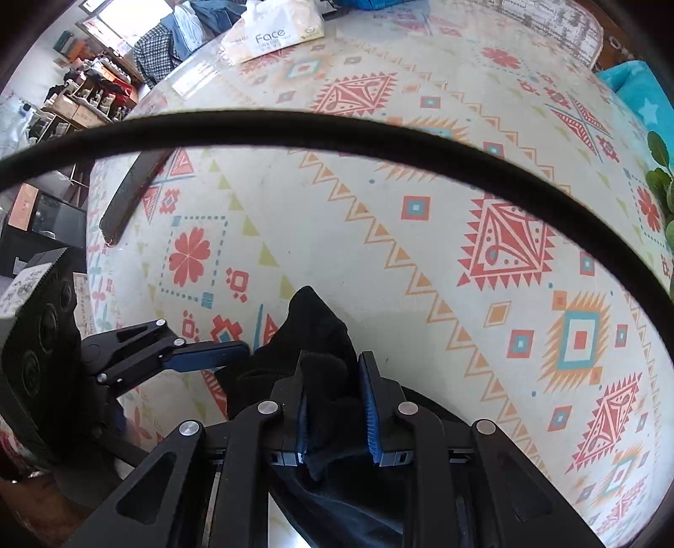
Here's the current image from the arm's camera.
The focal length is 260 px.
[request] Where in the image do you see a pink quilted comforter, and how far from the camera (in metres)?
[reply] This photo doesn't show any pink quilted comforter.
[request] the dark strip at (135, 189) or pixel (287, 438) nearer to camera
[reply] pixel (287, 438)
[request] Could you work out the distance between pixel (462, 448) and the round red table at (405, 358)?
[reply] The camera can't see the round red table from here.
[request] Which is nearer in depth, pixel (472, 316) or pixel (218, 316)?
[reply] pixel (472, 316)
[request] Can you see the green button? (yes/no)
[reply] no
